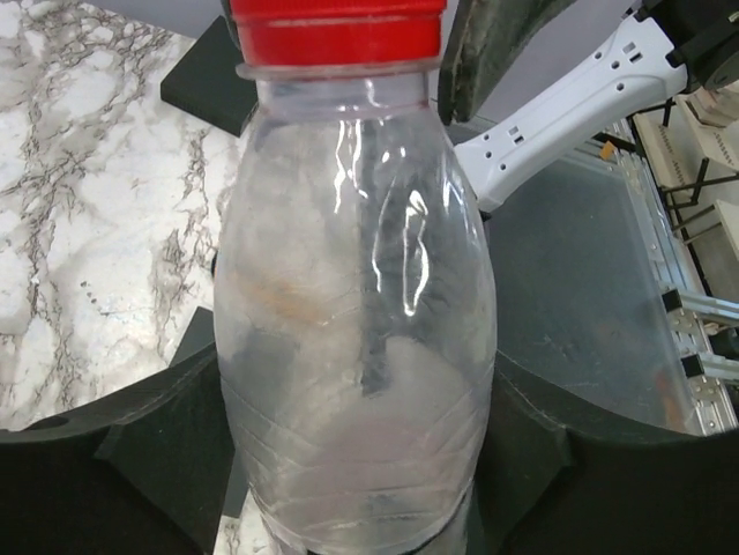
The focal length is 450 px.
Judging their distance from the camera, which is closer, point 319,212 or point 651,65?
point 319,212

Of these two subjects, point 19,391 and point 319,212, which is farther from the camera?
point 19,391

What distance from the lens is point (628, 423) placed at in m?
0.07

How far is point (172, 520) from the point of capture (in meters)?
0.09

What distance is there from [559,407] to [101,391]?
405mm

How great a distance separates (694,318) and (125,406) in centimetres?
86.2

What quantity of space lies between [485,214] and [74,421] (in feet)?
1.40

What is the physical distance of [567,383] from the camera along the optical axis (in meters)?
0.58

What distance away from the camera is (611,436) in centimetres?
6.6

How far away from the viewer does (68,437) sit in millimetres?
64

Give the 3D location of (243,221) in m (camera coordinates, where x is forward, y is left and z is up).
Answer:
(0.083, 0.024, 0.011)

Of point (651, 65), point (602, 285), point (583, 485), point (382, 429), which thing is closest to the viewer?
point (583, 485)

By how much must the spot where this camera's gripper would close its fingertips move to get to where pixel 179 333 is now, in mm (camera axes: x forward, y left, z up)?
(278, 177, -29)

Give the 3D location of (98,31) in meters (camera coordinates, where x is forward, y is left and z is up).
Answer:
(0.541, 0.332, 0.303)

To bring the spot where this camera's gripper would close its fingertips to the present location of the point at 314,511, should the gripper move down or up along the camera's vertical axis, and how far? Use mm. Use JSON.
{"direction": "down", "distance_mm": 27}

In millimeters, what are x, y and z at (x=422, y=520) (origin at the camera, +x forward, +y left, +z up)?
(92, -10, -48)

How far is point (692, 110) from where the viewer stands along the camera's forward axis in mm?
2083

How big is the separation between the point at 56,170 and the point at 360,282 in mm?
499

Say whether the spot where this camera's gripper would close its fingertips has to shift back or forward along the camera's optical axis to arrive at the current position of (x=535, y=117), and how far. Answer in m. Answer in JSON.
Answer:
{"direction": "forward", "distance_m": 0.250}

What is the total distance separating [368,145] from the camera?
0.242 ft

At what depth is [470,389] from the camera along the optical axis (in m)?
0.09

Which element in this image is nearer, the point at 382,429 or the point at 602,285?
the point at 382,429

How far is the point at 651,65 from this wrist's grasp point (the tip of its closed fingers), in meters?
0.35

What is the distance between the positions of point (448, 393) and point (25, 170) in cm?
51.5

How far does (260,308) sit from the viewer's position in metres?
0.08

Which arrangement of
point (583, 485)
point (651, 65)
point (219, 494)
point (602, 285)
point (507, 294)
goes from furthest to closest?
point (602, 285) > point (507, 294) > point (651, 65) > point (219, 494) > point (583, 485)

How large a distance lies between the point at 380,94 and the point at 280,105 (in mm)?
17
